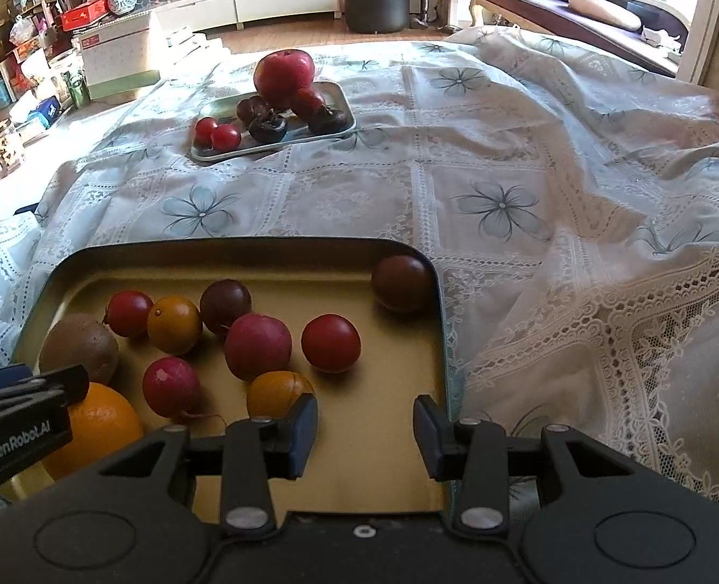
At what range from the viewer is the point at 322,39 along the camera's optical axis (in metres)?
1.959

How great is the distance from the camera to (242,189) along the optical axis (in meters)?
0.358

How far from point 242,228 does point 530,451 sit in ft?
0.955

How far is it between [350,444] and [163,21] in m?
3.205

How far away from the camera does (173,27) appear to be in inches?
87.82

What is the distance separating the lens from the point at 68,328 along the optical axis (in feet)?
0.692

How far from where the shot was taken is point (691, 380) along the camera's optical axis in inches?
4.23

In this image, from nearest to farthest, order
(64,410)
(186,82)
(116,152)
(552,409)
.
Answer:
(64,410) → (552,409) → (116,152) → (186,82)

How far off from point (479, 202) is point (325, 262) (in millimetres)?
142

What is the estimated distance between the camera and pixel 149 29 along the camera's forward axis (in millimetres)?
714

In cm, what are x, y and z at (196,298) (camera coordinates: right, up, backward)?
(-11.9, -0.4, -27.4)

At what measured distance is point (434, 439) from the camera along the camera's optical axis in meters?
0.094

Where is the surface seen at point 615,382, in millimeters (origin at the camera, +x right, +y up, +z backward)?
(107, -37, -139)

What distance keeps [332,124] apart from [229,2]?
2671 millimetres

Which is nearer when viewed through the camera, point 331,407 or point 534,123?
point 331,407

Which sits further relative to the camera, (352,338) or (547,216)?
(547,216)

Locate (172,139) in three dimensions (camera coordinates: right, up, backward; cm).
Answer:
(-23.4, 19.2, -43.7)

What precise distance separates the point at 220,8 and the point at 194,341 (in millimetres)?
2931

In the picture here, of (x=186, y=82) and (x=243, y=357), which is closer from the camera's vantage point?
(x=243, y=357)

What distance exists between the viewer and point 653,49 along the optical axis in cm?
92.9

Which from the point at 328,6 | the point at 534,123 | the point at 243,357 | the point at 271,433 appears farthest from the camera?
the point at 328,6

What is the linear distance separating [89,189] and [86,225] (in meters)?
0.064

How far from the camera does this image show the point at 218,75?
2.046 ft
